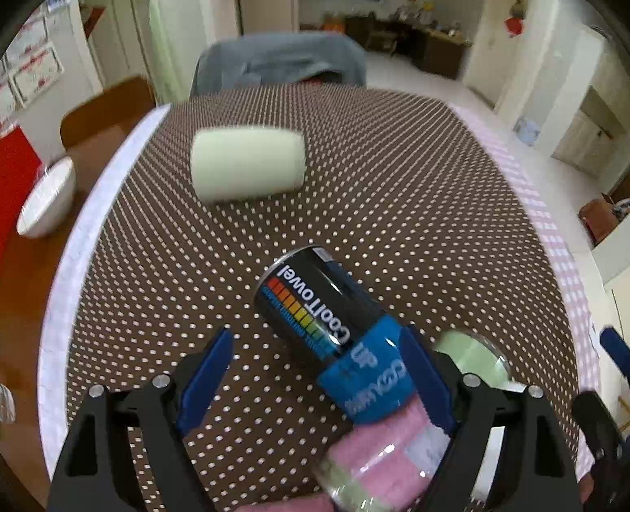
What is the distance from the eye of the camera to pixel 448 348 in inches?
5.52

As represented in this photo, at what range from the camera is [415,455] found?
0.310 ft

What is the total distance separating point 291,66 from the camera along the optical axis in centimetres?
55.4

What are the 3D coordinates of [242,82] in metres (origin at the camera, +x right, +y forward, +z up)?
(-0.199, 0.550, 0.479)

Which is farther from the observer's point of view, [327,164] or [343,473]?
[327,164]

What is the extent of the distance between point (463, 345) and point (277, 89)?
52.7 centimetres

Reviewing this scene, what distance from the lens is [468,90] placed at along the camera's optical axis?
2.44m

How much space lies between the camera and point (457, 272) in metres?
0.22

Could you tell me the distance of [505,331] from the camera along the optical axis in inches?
7.55

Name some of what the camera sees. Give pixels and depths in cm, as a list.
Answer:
- CoolTowel bottle [312, 300]: 14.2 cm

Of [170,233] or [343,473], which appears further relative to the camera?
[170,233]

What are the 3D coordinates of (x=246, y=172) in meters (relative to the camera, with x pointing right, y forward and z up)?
(-0.063, 0.218, 0.077)

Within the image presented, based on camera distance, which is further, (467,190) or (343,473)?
(467,190)

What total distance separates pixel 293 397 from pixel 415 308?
127 millimetres

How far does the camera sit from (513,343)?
0.18 meters

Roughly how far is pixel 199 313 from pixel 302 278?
11.2 centimetres

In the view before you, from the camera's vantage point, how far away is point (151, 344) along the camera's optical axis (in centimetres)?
18.1

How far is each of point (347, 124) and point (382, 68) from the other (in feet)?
10.26
